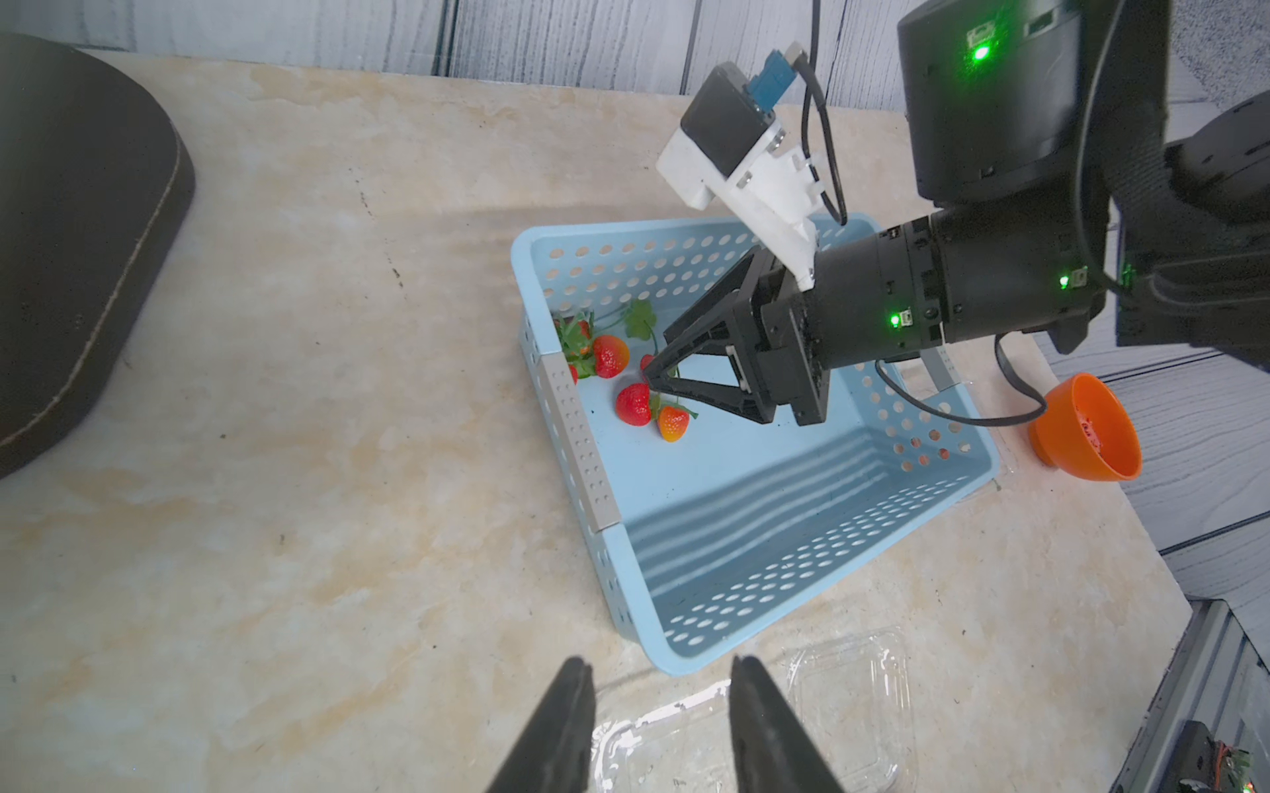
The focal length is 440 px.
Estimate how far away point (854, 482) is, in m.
0.36
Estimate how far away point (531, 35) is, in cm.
34.4
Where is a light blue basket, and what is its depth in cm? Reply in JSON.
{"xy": [729, 521], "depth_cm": 30.0}
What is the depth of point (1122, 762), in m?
0.39
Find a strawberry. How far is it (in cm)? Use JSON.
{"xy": [610, 348], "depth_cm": 28.3}
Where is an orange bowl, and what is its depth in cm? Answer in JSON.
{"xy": [1082, 436], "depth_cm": 42.5}
